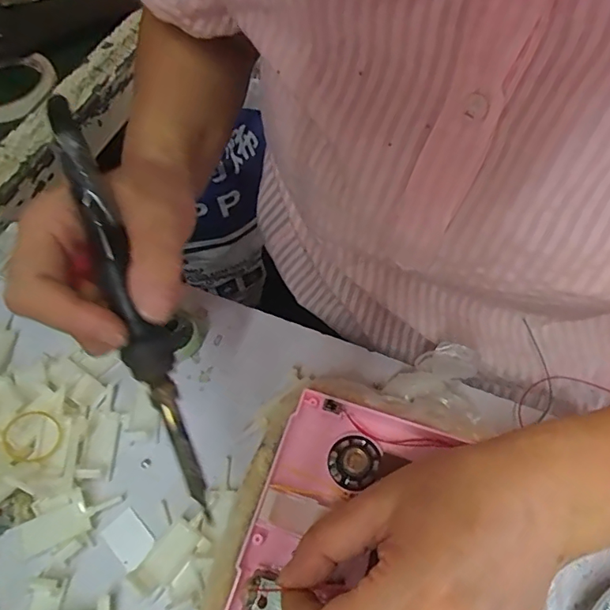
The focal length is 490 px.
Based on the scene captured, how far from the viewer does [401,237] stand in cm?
25.6

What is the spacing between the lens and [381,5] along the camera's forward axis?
0.21 meters

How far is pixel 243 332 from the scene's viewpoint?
0.34m

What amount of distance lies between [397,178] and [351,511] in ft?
0.51

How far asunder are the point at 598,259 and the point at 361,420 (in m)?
0.14

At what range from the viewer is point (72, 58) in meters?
0.55

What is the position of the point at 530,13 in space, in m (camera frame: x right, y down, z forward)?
(0.086, -0.111, 0.188)

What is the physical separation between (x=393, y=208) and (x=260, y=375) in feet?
0.48

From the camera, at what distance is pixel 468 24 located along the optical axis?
0.660 ft

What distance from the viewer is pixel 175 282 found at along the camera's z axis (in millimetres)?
213

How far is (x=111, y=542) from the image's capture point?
0.921ft

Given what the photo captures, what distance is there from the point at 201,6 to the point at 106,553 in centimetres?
32.3

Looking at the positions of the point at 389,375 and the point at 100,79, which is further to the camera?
the point at 100,79

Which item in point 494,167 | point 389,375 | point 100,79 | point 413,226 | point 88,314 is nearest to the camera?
point 88,314

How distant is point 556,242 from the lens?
22.4cm

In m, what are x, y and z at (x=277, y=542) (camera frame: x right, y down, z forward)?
(-0.014, 0.120, 0.251)

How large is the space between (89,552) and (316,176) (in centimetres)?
24.7

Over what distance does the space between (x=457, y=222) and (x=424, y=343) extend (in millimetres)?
143

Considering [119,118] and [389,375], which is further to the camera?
[119,118]

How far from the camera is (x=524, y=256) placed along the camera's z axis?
23.6 centimetres

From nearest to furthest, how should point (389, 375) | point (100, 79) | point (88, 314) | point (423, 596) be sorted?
point (423, 596), point (88, 314), point (389, 375), point (100, 79)

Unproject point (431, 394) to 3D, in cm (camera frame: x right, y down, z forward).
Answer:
(7.4, 5.3, 29.2)

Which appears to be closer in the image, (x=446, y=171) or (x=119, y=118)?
(x=446, y=171)
